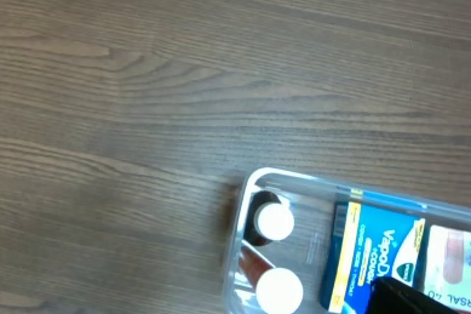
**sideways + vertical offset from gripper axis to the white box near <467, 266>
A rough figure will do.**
Move 0.29 m right and 0.20 m down.

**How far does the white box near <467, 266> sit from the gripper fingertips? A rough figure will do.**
I estimate 0.42 m.

